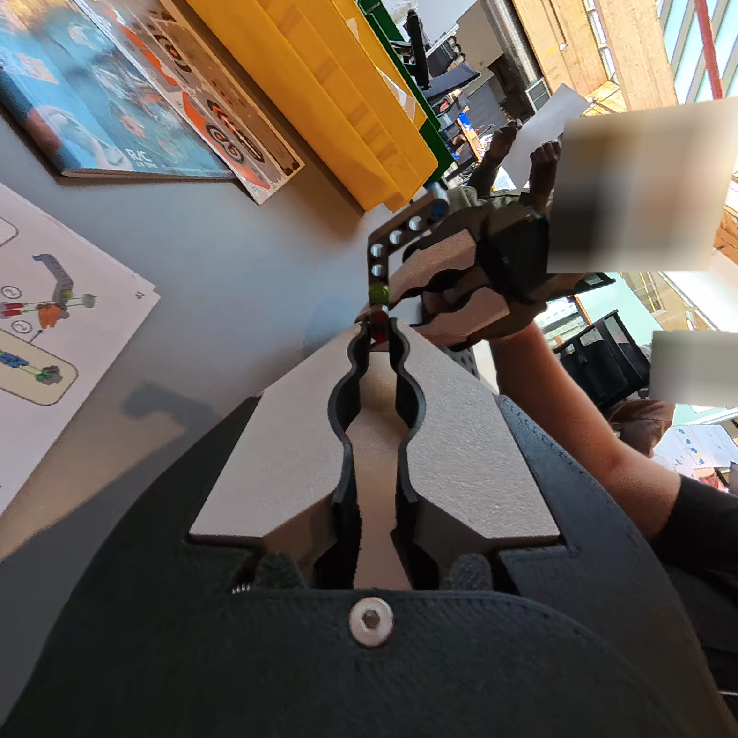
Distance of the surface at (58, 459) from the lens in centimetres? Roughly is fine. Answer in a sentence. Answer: The camera is separated from the surface at (58, 459) by 12 cm.
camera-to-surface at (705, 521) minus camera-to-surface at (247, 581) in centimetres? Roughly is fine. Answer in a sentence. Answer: Depth-wise, the surface at (705, 521) exceeds the surface at (247, 581) by 30 cm.
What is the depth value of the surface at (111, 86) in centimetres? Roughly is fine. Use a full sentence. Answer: The distance between the camera and the surface at (111, 86) comes out to 21 cm.
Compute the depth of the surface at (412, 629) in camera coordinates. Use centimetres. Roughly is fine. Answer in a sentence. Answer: The camera sees the surface at (412, 629) at a depth of 5 cm.
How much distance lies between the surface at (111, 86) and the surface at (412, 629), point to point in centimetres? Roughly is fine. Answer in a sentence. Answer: A straight line from the surface at (111, 86) to the surface at (412, 629) would be 29 cm long.
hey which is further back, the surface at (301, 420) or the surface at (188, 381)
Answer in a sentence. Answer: Between the surface at (188, 381) and the surface at (301, 420), the one that lies farther from the camera is the surface at (188, 381).
